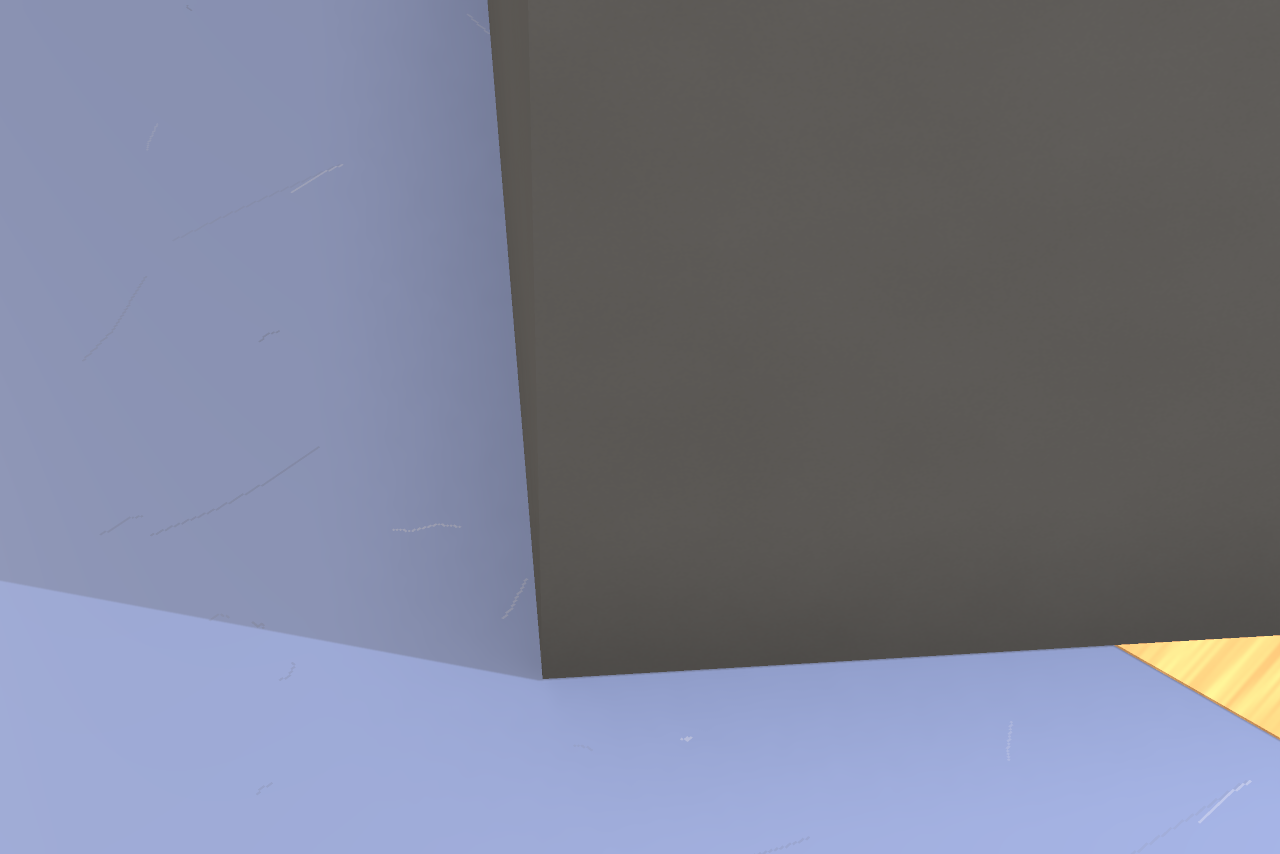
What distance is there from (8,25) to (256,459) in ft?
0.482

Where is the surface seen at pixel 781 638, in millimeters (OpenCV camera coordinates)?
(25, 37, 538)

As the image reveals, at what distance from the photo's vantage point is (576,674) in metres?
0.541

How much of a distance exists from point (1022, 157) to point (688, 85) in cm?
5.4

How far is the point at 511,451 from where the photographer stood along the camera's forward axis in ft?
1.905

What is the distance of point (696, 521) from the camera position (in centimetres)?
51.5

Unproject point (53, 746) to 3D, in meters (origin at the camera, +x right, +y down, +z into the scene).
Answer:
(-0.101, 0.055, 0.530)

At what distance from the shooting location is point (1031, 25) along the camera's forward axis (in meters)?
0.446

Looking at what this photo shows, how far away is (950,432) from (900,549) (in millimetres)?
29

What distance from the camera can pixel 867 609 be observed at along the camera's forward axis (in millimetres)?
535

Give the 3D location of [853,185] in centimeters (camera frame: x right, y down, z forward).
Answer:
(3.2, -3.7, 46.5)

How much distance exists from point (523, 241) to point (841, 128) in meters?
0.077

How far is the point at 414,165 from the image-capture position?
2.096 ft

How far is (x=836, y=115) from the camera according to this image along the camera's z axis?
455mm

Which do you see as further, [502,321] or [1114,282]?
[502,321]

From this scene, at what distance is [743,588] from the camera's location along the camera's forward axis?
52.8 cm

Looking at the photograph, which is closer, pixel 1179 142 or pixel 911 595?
pixel 1179 142

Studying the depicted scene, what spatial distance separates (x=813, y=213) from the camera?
0.468 m

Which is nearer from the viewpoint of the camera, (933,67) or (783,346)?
(933,67)

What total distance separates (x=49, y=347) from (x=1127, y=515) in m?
0.215

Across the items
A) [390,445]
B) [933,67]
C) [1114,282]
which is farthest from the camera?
[390,445]

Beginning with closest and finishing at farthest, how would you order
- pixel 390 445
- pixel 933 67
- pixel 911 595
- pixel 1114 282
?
1. pixel 933 67
2. pixel 1114 282
3. pixel 911 595
4. pixel 390 445

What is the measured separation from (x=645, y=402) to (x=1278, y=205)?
0.342 ft
